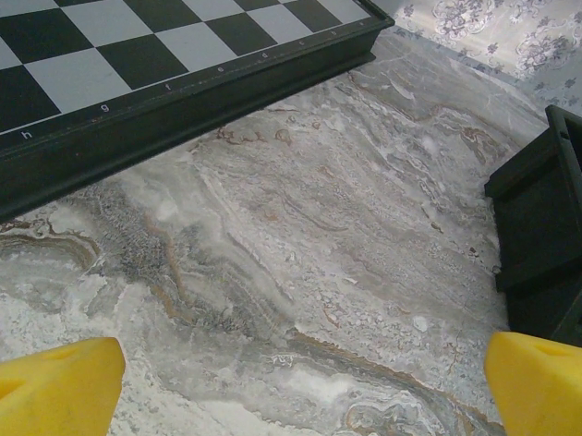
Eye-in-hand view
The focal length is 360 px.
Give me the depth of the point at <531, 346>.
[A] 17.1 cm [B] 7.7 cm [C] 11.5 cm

[B]

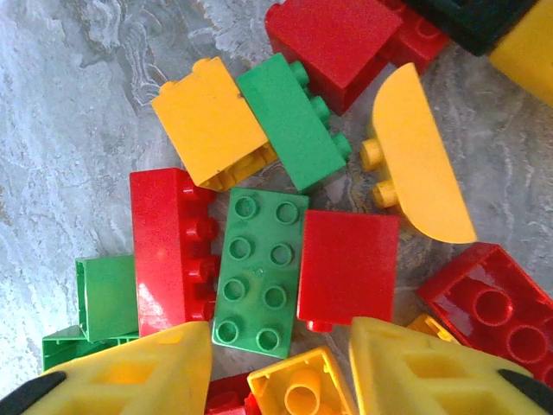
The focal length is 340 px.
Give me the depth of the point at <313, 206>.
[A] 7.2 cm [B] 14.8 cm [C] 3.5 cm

[B]

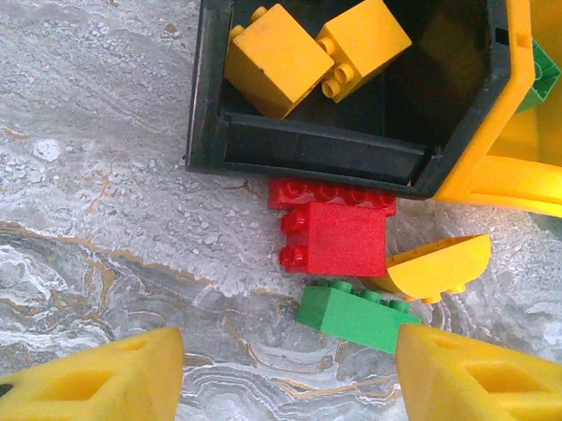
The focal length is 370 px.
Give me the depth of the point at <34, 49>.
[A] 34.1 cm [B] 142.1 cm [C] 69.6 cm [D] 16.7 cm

[D]

